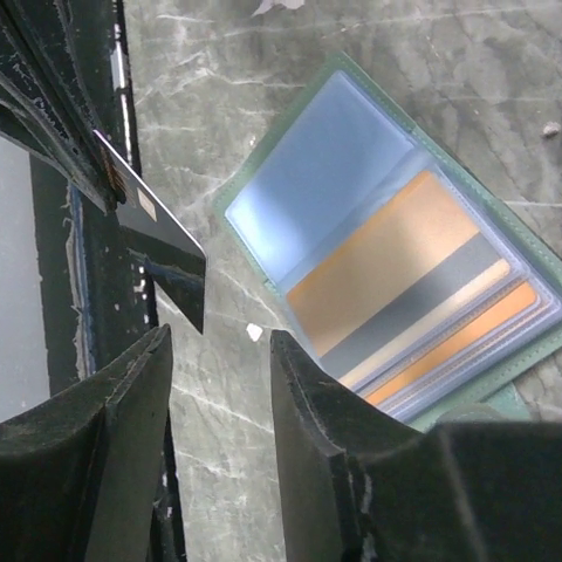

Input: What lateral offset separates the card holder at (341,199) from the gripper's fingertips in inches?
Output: 2.1 inches to the right.
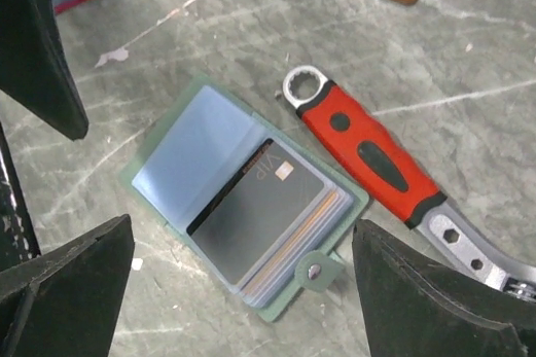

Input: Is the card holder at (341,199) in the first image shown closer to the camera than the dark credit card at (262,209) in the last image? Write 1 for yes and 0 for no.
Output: 1
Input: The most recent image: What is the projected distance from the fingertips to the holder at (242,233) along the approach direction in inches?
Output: 2.9 inches.
